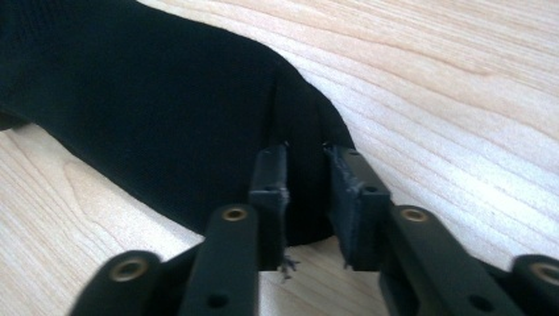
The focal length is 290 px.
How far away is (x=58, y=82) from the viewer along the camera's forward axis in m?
0.147

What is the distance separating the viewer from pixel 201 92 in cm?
12.5

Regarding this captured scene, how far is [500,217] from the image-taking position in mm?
103

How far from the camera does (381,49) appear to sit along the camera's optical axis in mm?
133

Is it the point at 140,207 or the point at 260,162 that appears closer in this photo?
the point at 260,162

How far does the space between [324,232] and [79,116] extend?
4.90 inches

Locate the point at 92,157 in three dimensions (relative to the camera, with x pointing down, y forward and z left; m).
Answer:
(-0.001, 0.123, 0.080)

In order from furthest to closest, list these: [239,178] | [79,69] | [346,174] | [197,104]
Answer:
[79,69] > [197,104] > [239,178] > [346,174]

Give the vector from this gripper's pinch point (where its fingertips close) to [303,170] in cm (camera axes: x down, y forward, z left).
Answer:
(-0.4, -1.7, 0.1)

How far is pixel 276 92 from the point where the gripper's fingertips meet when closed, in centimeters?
3.6

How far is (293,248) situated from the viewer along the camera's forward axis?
0.094 metres

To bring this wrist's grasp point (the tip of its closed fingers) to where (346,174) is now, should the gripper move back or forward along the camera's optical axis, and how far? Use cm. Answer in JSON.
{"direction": "back", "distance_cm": 3.2}

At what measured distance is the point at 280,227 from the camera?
7.4 centimetres

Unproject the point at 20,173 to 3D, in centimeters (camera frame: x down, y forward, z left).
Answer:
(0.7, 13.9, 12.6)

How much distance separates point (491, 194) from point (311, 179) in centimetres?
7.0

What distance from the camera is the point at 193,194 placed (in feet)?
0.339

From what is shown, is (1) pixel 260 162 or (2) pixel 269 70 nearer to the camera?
(1) pixel 260 162

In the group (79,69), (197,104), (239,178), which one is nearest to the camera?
(239,178)

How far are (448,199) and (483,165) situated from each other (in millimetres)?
20

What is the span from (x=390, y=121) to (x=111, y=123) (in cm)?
12.4

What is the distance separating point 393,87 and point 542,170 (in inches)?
2.48

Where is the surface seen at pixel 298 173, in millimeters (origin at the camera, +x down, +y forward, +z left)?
(5, 95, -7)

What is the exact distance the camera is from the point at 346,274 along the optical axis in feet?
0.342

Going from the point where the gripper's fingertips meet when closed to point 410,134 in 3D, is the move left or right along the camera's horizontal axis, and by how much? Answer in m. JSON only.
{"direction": "right", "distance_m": 0.046}

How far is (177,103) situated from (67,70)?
7.4 cm

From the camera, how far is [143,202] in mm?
112

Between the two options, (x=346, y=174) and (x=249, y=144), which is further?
(x=249, y=144)
